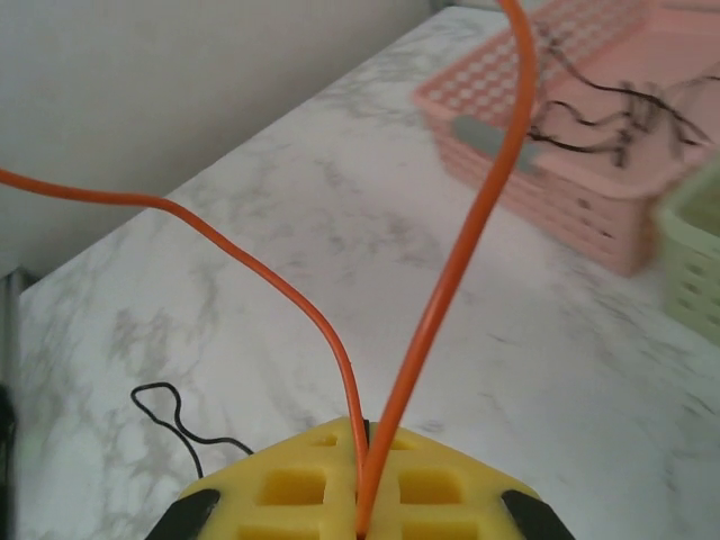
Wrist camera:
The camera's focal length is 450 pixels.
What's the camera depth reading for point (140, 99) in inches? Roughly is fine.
22 in.

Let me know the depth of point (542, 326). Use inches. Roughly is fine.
11 in.

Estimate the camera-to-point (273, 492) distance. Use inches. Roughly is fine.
3 in.

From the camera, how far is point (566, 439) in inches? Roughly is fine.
9 in.

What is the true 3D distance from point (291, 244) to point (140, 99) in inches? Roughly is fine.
12 in.

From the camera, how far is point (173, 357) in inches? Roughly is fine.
15 in.

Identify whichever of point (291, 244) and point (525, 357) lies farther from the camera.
Point (291, 244).

